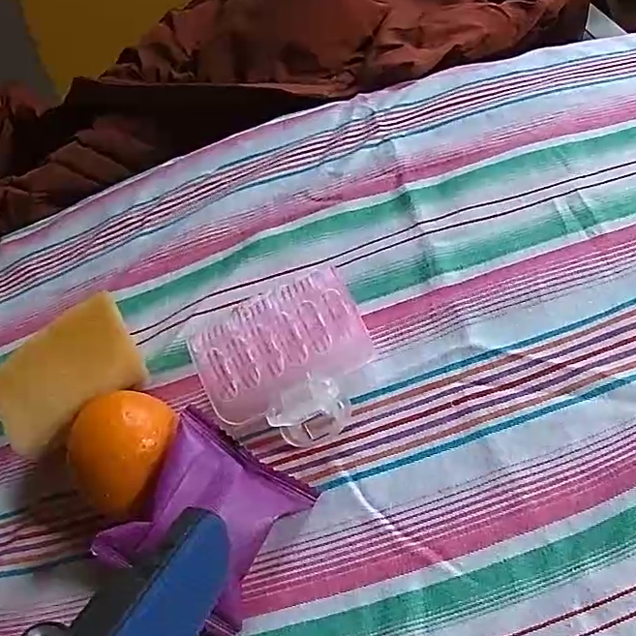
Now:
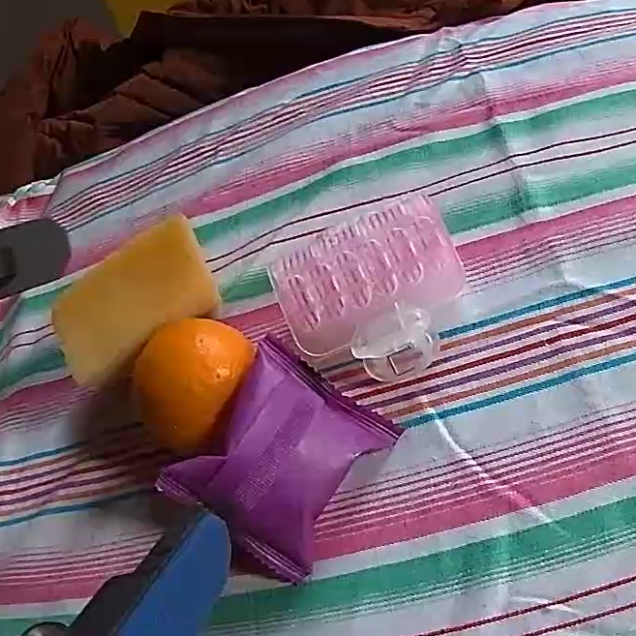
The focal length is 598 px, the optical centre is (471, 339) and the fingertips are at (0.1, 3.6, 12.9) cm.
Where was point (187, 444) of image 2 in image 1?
[117, 511]
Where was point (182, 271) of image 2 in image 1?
[108, 345]
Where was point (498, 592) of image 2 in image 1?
out of view
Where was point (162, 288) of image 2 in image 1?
[90, 362]
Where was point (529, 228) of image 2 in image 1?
[434, 294]
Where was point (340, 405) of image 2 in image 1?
[258, 471]
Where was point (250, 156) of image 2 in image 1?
[173, 228]
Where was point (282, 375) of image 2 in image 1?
[203, 444]
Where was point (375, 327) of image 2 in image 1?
[288, 396]
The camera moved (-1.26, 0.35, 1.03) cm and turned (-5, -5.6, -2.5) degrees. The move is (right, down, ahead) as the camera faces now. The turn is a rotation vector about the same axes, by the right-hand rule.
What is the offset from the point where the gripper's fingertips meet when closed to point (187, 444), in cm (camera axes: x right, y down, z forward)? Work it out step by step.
In image 1: (117, 511)
Lens distortion: too large to triangulate
Depth ≈ 18.4 cm
Right of the camera ≈ -9.6 cm
Down from the camera ≈ 3.6 cm
Offset = (right, down, depth) − fingertips = (-9.6, 3.6, 18.4) − (0.1, 3.6, 12.9) = (-9.7, 0.0, 5.5) cm
Between the fingers? no
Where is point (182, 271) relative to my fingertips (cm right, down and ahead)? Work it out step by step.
In image 1: (108, 345)
Lens distortion: too large to triangulate
Depth ≈ 19.7 cm
Right of the camera ≈ -10.4 cm
Down from the camera ≈ -2.5 cm
Offset = (right, down, depth) − fingertips = (-10.4, -2.5, 19.7) − (0.1, 3.6, 12.9) = (-10.5, -6.1, 6.8) cm
Between the fingers? no
